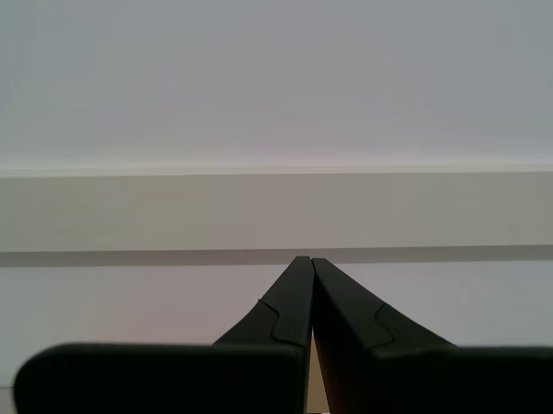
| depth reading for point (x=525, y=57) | 0.38 m. |
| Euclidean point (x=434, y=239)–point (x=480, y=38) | 0.23 m. |
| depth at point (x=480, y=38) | 0.38 m. |
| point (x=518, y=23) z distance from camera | 0.37 m. |
